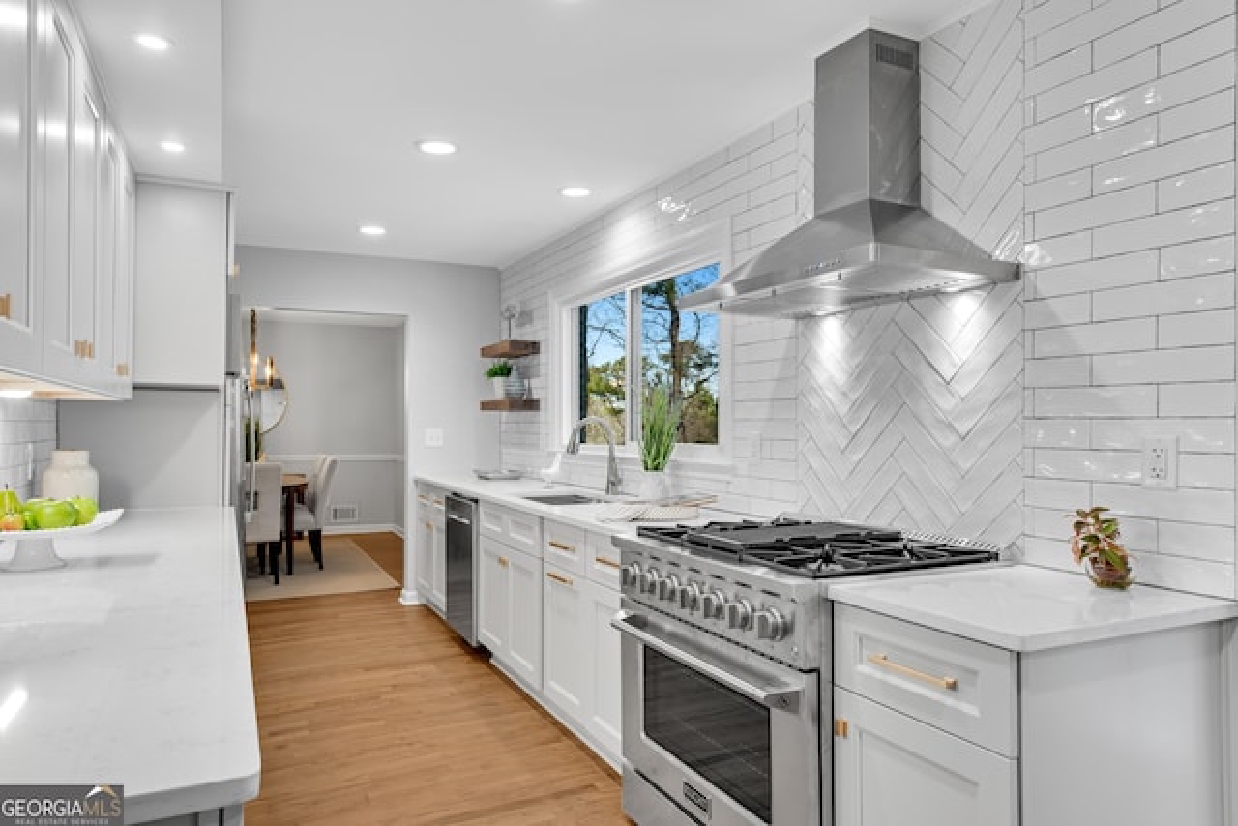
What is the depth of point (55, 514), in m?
2.074
